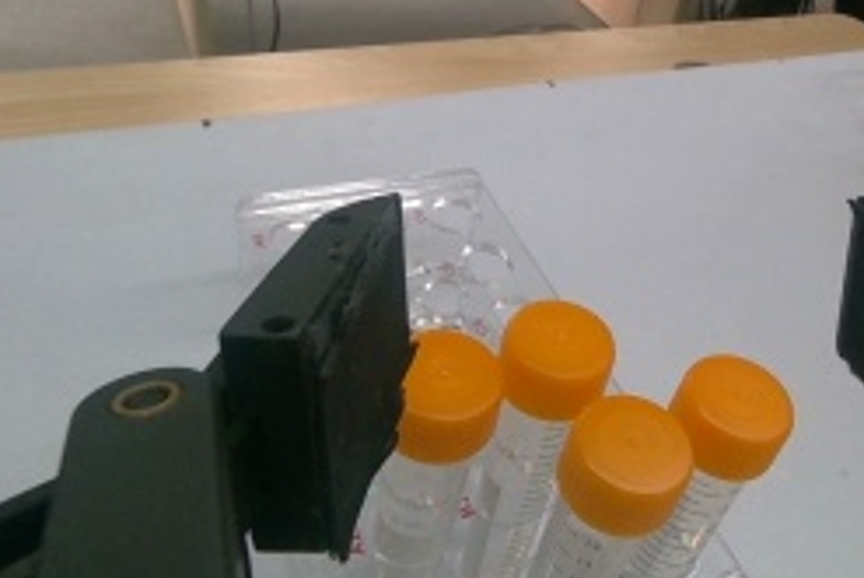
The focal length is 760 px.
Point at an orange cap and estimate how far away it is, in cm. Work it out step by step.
Location: (627, 457)
Edges: (592, 527), (653, 405)
Size in pixels = sqrt((653 - 592)^2 + (527 - 405)^2) = 136 px
Real size: about 2.2 cm
Distance = focal length * real size / size in pixels = 760 * 2.2 / 136 = 12.3 cm
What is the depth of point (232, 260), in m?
0.307
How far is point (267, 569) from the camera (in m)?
0.216
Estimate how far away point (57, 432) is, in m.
0.237
